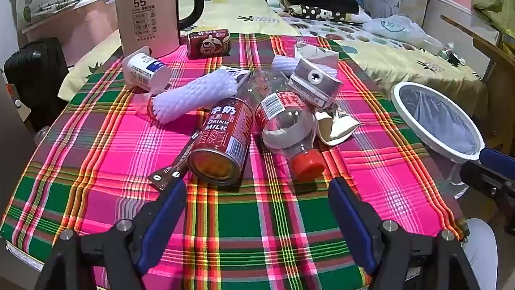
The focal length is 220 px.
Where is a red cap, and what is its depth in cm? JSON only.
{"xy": [307, 165], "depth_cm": 19.0}
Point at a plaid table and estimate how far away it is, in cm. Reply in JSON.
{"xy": [260, 229], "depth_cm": 17.6}
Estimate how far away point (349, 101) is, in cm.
33.9
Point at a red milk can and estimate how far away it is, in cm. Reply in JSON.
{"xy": [224, 139], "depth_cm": 19.3}
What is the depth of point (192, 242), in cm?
16.0
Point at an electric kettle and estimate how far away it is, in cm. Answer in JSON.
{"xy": [152, 8], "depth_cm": 35.9}
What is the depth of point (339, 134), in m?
0.261
